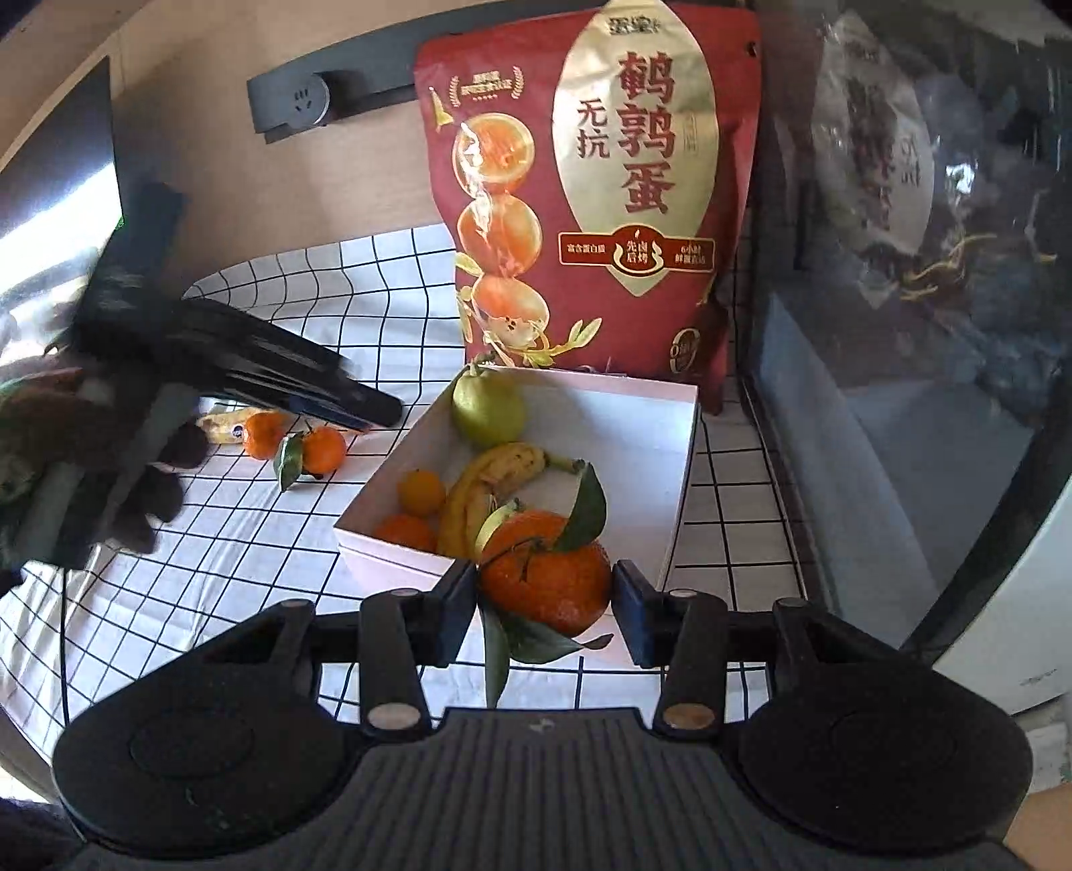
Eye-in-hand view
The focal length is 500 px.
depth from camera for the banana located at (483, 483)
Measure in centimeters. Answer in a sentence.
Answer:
Measured from the camera, the banana located at (483, 483) is 35.2 cm away.
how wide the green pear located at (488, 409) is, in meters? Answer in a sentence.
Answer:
The breadth of the green pear located at (488, 409) is about 0.057 m.
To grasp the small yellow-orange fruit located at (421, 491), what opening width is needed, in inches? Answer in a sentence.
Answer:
Side to side, the width of the small yellow-orange fruit located at (421, 491) is about 1.3 in.
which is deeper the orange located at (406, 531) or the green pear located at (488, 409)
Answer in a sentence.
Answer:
Between the orange located at (406, 531) and the green pear located at (488, 409), the more distant from the lens is the green pear.
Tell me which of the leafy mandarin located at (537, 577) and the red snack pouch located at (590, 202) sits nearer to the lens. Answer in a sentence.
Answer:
In the comparison between the leafy mandarin located at (537, 577) and the red snack pouch located at (590, 202), the closer to the camera is the leafy mandarin.
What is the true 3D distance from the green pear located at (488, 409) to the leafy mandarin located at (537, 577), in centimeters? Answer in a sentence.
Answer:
The leafy mandarin located at (537, 577) lies at a distance from the green pear located at (488, 409) of about 26.8 cm.
